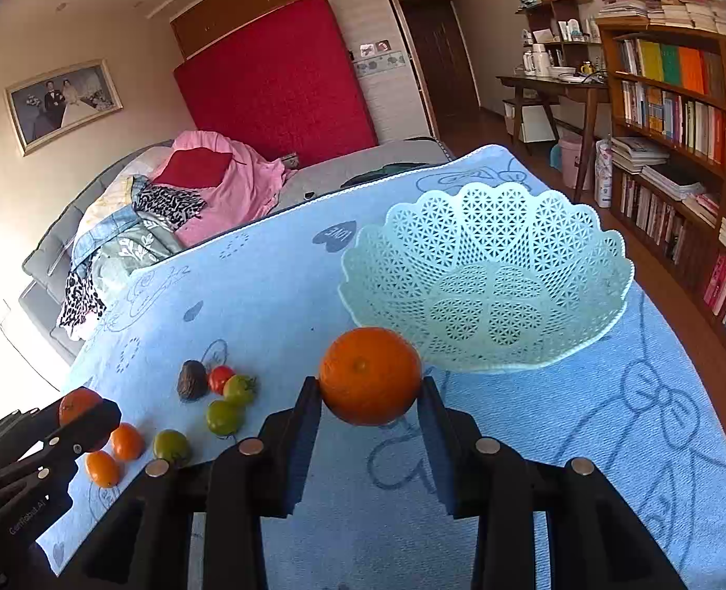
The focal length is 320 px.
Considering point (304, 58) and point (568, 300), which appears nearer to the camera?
point (568, 300)

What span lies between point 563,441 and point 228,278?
42.9cm

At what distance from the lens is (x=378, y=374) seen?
0.11 m

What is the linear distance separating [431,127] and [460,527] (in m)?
3.56

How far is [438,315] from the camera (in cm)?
25.2

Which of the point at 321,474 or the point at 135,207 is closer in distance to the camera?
the point at 321,474

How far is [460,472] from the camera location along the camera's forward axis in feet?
0.22

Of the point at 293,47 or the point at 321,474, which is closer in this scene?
the point at 321,474

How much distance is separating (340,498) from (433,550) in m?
0.07

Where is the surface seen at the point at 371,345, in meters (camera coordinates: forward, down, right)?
(0.111, 0.018, 0.003)

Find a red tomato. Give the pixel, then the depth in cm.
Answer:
[220,377], 25.9 cm

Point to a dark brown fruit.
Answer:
(193, 379)

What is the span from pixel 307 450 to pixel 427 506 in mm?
106

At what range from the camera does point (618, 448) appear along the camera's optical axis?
0.13 meters

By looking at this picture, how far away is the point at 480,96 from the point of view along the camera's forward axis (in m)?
4.13

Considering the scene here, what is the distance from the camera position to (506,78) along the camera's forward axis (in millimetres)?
1859

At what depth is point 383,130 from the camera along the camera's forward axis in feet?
9.88

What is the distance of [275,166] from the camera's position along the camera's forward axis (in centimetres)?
210.7

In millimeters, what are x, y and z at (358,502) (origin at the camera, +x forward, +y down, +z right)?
(164, 125, -3)

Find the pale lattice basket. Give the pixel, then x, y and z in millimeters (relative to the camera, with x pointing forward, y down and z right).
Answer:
(490, 278), at (264, -15, 111)
